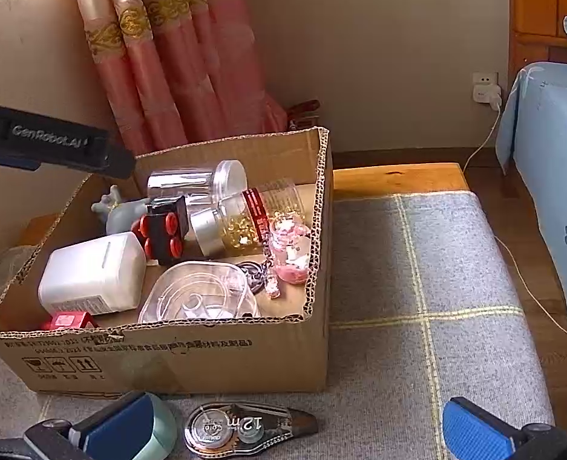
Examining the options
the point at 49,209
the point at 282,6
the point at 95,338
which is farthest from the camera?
the point at 282,6

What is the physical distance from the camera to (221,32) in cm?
93.9

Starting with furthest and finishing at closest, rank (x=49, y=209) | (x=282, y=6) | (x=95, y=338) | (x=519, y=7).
(x=282, y=6) → (x=519, y=7) → (x=49, y=209) → (x=95, y=338)

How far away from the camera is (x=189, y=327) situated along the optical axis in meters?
0.242

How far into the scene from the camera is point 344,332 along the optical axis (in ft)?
1.031

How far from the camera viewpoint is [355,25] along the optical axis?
1188 mm

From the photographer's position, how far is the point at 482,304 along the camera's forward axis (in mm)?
310

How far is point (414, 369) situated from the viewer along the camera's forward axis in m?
0.280

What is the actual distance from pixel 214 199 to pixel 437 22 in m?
1.069

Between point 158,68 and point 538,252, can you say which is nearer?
point 158,68

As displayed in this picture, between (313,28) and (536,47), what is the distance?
2.010 ft

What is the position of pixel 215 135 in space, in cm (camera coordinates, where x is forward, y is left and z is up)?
(87.0, 13.4, 18.7)

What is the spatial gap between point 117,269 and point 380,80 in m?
1.152

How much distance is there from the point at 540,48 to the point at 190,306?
1.118 m

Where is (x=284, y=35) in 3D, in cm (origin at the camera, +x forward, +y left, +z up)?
(122.0, 0.2, 56.4)

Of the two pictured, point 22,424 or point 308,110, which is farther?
point 308,110

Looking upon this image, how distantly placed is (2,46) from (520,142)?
45.10 inches

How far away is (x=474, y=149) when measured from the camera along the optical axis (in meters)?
1.365

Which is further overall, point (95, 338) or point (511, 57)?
point (511, 57)

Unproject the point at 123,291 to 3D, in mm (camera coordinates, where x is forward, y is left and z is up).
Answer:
(333, 125, -45)

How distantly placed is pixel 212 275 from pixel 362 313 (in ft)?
0.386

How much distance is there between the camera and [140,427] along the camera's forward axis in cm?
11.0

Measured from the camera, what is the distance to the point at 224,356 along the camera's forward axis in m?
0.256
